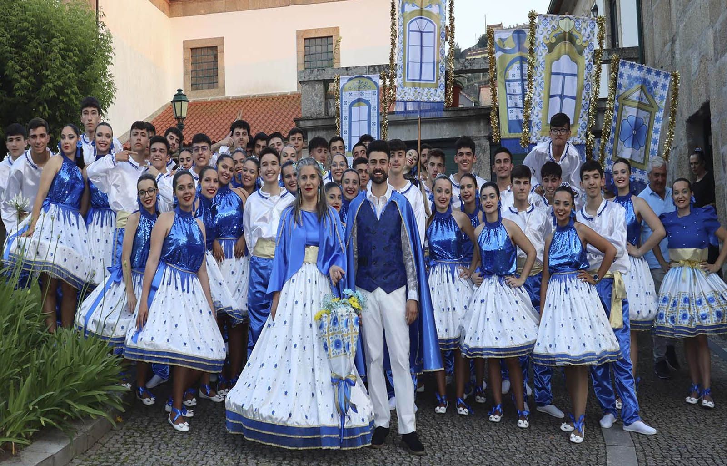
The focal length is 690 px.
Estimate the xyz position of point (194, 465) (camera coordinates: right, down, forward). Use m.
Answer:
(-1.09, 1.50, 4.44)

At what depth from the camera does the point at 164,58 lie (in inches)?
981

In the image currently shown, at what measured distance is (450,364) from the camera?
6.46 metres

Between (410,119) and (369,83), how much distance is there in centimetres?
309

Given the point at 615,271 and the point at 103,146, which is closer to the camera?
the point at 615,271

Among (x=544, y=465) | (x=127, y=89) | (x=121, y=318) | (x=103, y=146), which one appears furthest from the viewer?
(x=127, y=89)

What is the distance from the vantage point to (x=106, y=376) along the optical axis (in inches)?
197

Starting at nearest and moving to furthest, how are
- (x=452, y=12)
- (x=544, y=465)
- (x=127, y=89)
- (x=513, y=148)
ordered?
(x=544, y=465), (x=452, y=12), (x=513, y=148), (x=127, y=89)

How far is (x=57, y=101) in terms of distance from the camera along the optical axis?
16625 millimetres

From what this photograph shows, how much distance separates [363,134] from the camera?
36.4ft

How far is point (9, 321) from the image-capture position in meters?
5.15

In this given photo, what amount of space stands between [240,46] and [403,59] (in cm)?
1568

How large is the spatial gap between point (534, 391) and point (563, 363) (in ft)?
3.72

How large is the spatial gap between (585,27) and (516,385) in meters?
5.07

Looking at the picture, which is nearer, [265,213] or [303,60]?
[265,213]

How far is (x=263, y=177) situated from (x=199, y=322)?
1564mm

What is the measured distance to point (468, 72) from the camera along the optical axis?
43.6 feet

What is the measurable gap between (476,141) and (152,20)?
14.7 meters

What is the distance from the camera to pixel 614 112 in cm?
835

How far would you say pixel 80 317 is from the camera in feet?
18.0

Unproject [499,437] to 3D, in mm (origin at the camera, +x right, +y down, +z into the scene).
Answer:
(1021, 1534, 5184)

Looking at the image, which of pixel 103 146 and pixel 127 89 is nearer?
pixel 103 146

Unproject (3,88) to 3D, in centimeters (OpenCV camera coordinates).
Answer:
(-858, -343, 1642)
